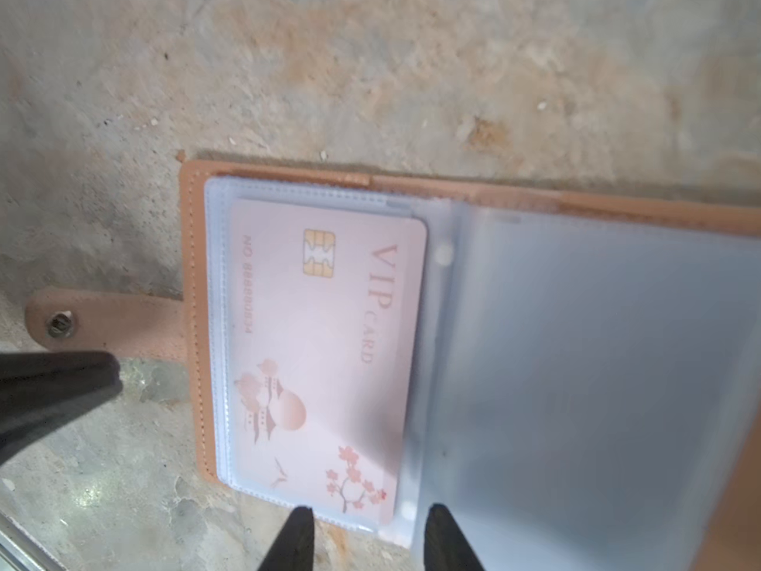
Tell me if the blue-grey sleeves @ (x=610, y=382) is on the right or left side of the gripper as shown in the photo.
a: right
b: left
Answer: a: right
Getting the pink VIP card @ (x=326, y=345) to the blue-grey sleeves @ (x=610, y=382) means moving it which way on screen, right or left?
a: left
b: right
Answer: b: right
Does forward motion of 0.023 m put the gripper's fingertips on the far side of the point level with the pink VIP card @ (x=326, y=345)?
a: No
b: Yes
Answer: a: No
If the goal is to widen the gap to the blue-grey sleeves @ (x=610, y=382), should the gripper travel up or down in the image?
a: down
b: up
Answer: a: down
